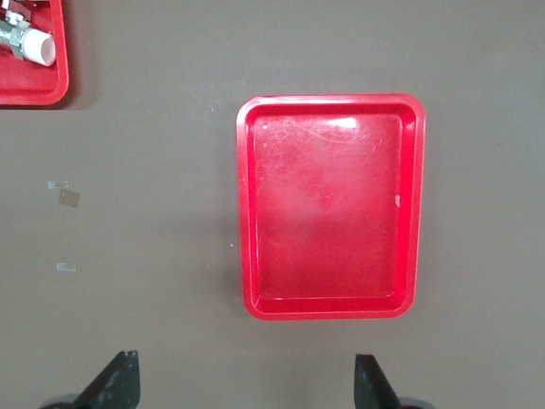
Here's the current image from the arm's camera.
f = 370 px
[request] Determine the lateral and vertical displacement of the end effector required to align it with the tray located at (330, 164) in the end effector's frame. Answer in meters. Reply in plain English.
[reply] To line the gripper up with the tray located at (330, 164) in its own frame, it should move 0.098 meters to the right and 0.109 meters up.
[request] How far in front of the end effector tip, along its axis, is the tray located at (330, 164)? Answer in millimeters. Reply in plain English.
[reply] Along the gripper's pointing direction, the tray located at (330, 164) lies ahead of the fingertips by 397 millimeters.
